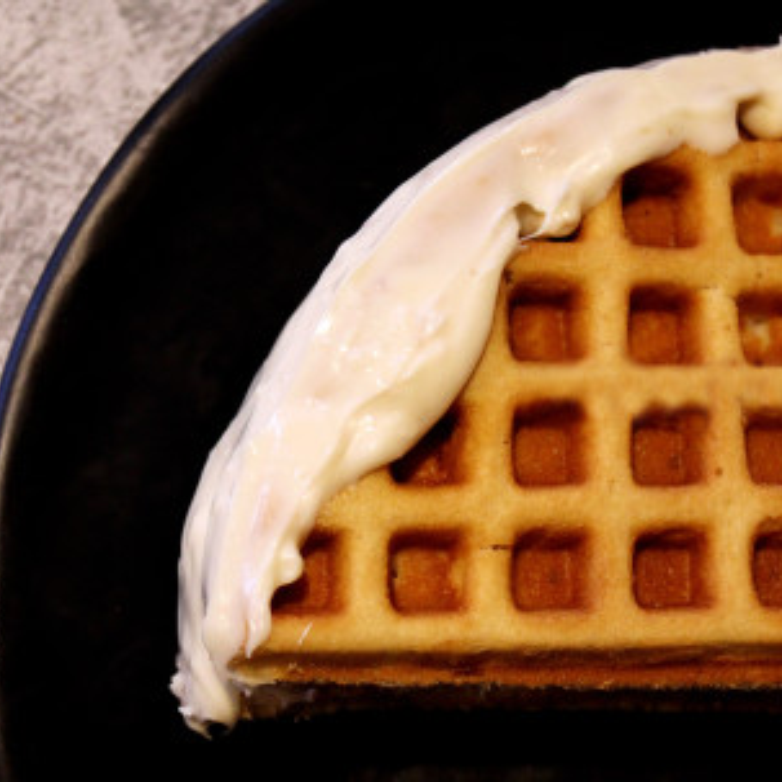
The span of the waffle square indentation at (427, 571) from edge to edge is 1.2 cm.
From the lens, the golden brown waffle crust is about 31.7 cm away.
